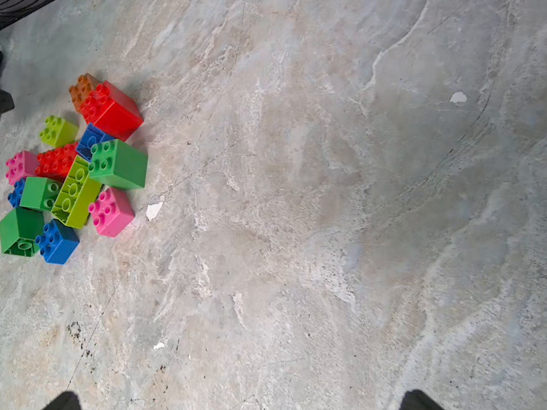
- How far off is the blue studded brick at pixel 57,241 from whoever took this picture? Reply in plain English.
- Close to 33.5 cm.
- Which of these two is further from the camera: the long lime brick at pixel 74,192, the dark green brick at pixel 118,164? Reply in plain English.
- The long lime brick is further away.
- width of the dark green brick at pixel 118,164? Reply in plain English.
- The dark green brick at pixel 118,164: about 5.2 cm.
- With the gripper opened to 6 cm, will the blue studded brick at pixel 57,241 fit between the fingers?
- yes
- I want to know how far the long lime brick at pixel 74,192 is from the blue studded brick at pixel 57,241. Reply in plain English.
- I get 5.1 cm.
